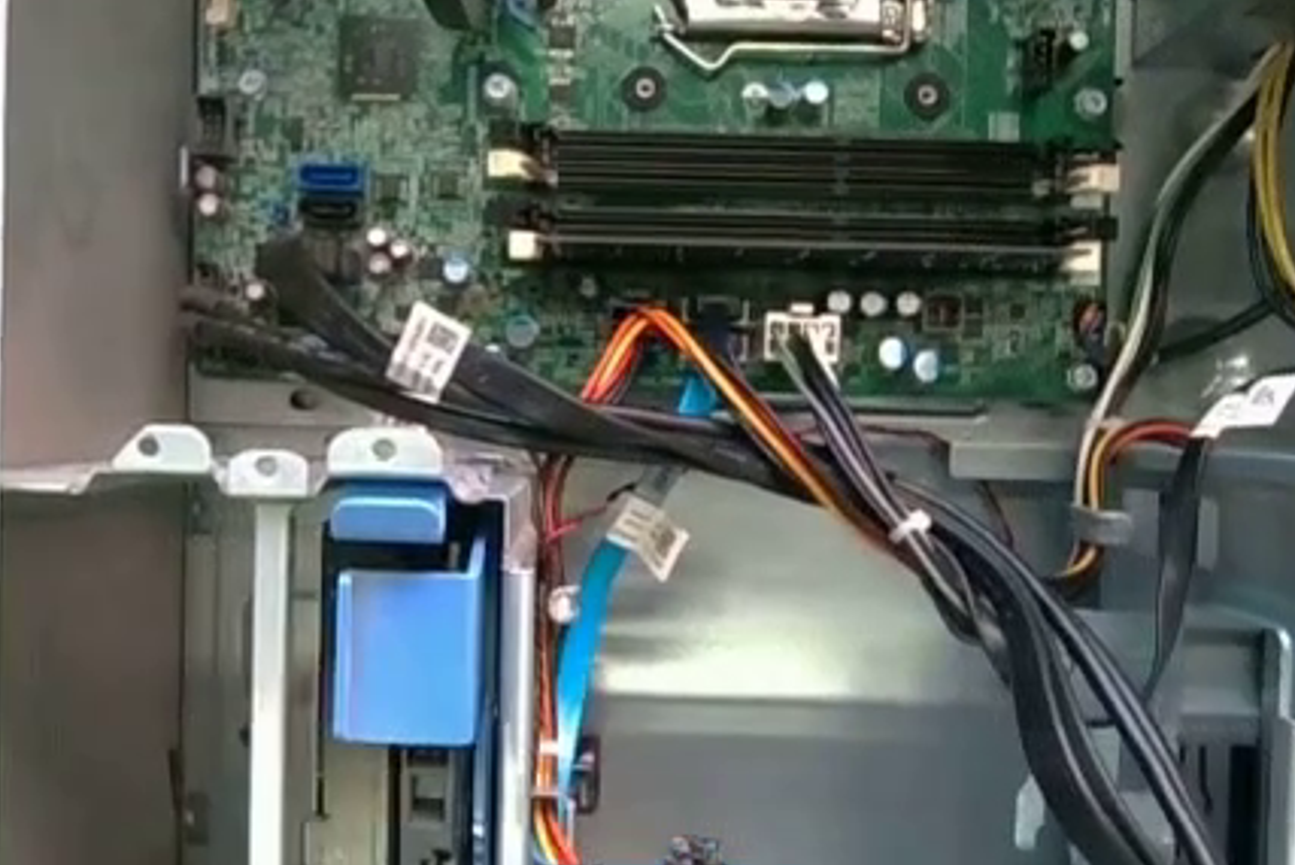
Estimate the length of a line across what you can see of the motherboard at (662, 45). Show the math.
Actual size ≈ 24.2 cm
Edges: (202, 32), (1111, 58)
Size in pixels = √((1111 - 202)² + (58 - 32)²) = 909 px
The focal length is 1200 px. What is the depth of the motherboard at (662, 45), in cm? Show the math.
Distance from the camera = focal length · actual size / size in pixels = 1200 · 24.2 / 909 = 31.9 cm
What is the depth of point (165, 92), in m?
0.30
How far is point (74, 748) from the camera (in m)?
0.26
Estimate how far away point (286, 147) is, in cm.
32.0
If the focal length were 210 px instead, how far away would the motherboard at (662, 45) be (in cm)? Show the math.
Distance from the camera = focal length · actual size / size in pixels = 210 · 24.2 / 909 = 5.6 cm
